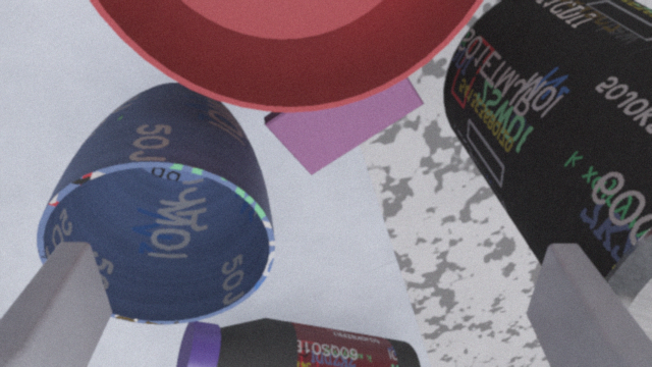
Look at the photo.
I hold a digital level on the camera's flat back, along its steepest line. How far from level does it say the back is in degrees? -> 39
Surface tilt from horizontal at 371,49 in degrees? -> 84
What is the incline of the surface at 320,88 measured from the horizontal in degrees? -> 89
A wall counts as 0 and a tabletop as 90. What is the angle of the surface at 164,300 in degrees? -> 2
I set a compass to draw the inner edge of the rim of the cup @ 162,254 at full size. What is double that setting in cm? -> 5.9
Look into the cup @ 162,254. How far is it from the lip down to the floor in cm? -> 6.0
